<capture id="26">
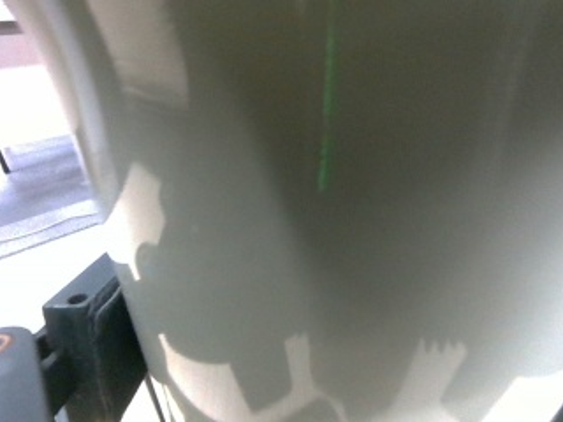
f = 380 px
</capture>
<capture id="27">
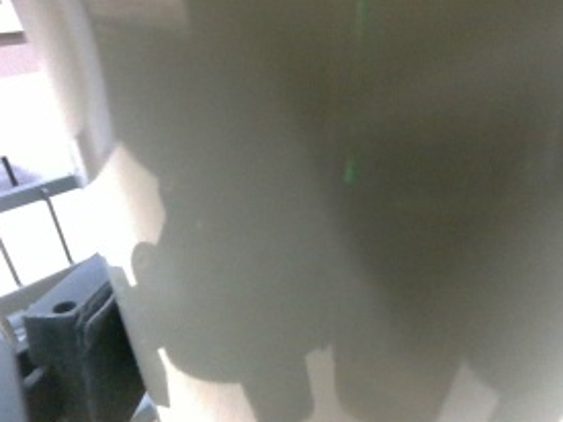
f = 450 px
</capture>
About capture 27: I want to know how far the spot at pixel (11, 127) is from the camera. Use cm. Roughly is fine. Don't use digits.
One hundred forty-nine centimetres.
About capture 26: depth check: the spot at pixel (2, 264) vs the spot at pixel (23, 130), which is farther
The spot at pixel (23, 130).
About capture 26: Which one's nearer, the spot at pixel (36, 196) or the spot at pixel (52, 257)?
The spot at pixel (52, 257).
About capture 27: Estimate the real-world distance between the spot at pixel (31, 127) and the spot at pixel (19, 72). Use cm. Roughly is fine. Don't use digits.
Seventeen centimetres.
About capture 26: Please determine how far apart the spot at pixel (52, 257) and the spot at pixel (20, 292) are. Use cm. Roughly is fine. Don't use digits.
Four centimetres.
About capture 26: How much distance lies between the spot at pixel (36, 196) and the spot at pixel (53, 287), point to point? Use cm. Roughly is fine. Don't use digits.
One hundred sixty-five centimetres.
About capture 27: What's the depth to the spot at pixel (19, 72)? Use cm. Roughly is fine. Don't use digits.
One hundred forty-seven centimetres.
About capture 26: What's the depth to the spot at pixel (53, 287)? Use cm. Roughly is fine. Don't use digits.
Twenty-seven centimetres.
